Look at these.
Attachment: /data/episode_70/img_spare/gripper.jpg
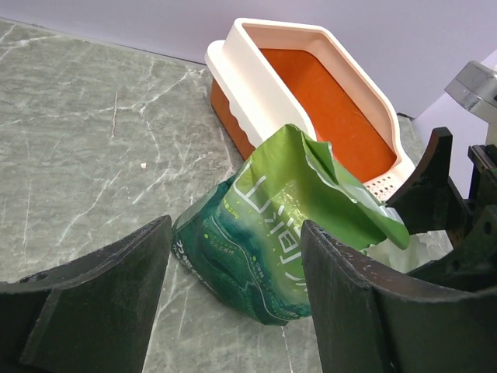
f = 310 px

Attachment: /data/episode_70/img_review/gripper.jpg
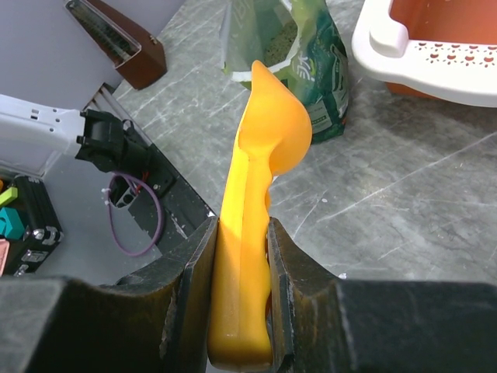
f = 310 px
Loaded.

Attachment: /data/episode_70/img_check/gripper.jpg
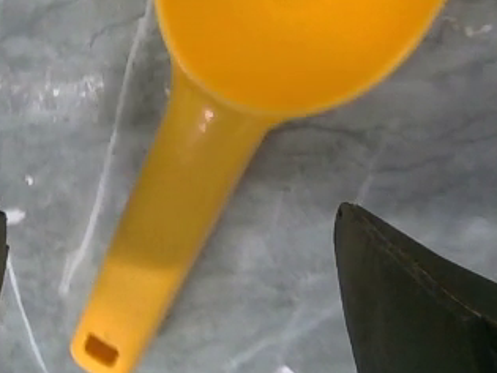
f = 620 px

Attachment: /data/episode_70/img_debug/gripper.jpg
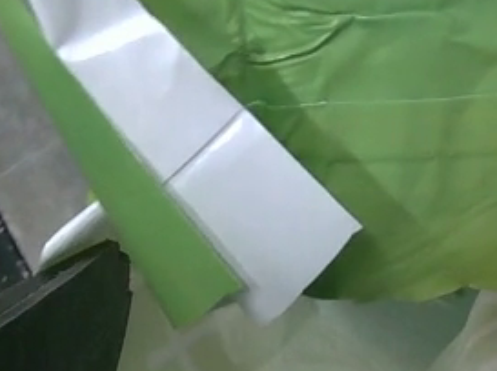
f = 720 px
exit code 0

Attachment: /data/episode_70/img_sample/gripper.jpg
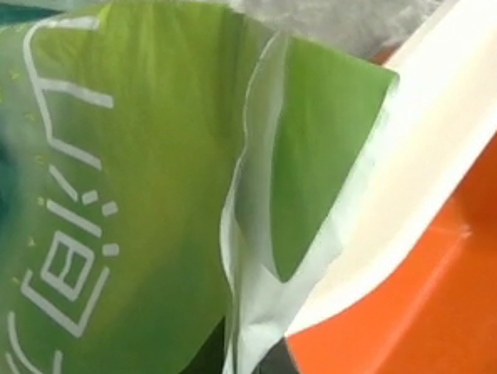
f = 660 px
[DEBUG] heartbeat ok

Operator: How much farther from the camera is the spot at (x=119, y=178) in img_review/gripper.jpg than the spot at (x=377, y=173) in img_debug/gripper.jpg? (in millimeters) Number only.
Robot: 514
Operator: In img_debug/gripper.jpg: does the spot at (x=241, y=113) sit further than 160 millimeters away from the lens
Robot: Nope.
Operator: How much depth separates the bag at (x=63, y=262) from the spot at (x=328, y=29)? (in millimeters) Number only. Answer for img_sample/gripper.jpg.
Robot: 324
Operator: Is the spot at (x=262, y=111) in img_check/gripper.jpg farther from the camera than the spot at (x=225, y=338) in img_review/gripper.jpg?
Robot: Yep.
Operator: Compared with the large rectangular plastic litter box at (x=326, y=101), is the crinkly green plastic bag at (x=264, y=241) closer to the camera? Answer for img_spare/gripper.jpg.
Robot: Yep.
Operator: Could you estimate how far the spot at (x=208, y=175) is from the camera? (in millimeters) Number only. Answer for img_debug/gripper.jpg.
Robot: 108
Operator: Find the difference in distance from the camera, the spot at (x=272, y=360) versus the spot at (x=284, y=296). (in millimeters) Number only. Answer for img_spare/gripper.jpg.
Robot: 96
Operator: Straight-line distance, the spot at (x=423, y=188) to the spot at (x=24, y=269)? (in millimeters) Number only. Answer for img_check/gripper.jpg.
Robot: 132
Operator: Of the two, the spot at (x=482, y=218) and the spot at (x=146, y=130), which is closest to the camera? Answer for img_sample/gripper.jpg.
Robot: spot at (x=146, y=130)
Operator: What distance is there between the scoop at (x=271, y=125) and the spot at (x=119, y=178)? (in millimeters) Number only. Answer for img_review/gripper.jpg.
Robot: 529
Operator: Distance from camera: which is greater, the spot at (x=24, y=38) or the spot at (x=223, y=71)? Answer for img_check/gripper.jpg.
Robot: spot at (x=24, y=38)
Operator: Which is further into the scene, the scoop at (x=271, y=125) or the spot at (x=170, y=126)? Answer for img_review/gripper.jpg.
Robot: spot at (x=170, y=126)
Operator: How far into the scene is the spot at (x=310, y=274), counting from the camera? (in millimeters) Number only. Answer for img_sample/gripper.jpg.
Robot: 84
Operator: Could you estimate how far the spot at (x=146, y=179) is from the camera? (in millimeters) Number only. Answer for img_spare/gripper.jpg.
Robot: 451
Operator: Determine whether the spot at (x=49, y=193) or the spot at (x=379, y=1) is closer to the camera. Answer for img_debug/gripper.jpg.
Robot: spot at (x=379, y=1)
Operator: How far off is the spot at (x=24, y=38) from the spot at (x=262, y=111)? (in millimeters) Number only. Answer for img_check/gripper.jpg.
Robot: 85
